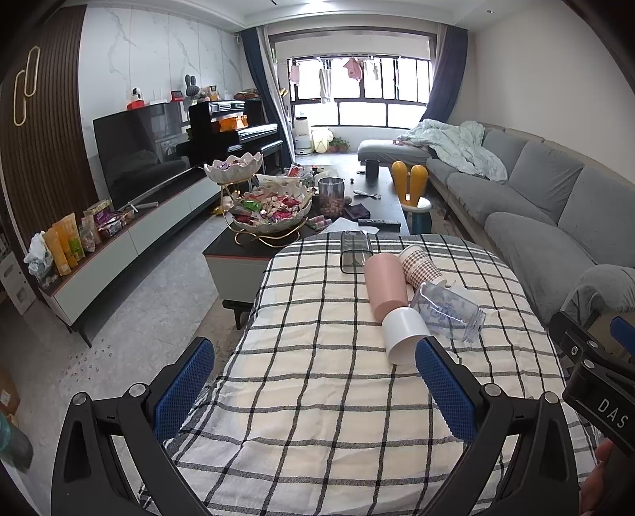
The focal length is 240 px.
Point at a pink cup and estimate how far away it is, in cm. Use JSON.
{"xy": [382, 269], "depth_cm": 40.3}
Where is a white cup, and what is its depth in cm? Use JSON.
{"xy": [404, 326], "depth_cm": 30.7}
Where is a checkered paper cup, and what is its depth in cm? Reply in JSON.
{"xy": [420, 269], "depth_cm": 41.8}
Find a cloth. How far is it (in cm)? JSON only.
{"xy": [457, 145], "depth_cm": 187.1}
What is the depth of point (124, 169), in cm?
128.7
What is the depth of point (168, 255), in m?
1.598
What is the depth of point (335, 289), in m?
0.465
